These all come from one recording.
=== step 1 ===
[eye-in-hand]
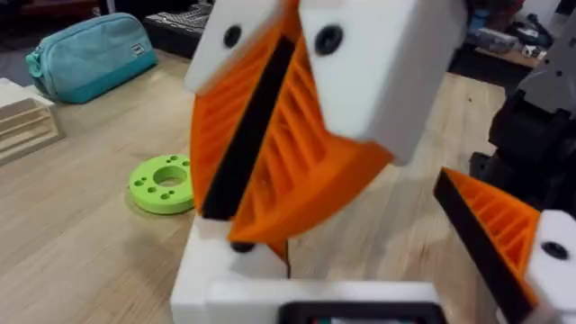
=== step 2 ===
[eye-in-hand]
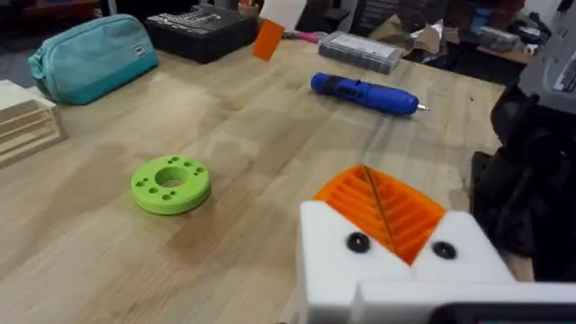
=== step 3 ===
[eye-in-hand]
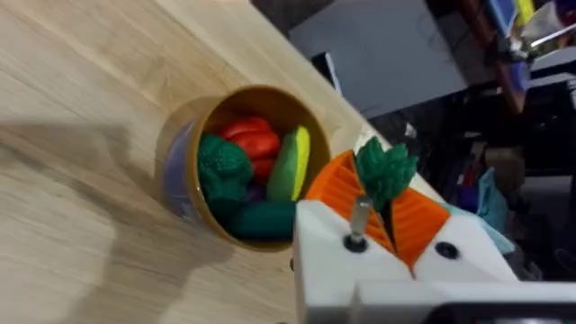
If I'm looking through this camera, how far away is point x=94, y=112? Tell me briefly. Around 27.8 cm.
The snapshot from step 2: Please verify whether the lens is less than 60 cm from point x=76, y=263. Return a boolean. True
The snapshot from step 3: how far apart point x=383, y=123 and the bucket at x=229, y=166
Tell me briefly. Around 173.4 cm, point to point.
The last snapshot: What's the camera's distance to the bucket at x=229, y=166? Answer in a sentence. It's 24.7 cm away.
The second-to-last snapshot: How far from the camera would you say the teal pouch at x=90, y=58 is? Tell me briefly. About 52.6 cm from the camera.
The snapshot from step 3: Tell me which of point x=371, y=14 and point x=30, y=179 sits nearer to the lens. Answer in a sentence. That would be point x=30, y=179.
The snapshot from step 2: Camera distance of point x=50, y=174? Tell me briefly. Close to 39.5 cm.
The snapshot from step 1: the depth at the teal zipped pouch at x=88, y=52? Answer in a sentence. The teal zipped pouch at x=88, y=52 sits about 52.5 cm away.
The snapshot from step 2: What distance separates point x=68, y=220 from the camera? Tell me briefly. Around 34.5 cm.
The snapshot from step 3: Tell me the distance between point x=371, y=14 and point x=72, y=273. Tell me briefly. ~135.5 cm
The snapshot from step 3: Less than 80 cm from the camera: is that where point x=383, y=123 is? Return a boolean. False
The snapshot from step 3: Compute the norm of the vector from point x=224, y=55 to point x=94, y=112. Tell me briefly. Just about 15.1 cm.
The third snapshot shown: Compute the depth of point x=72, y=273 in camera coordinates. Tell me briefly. Depth: 25.7 cm.
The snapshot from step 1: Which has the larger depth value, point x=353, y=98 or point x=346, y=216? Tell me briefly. Point x=346, y=216, by depth.
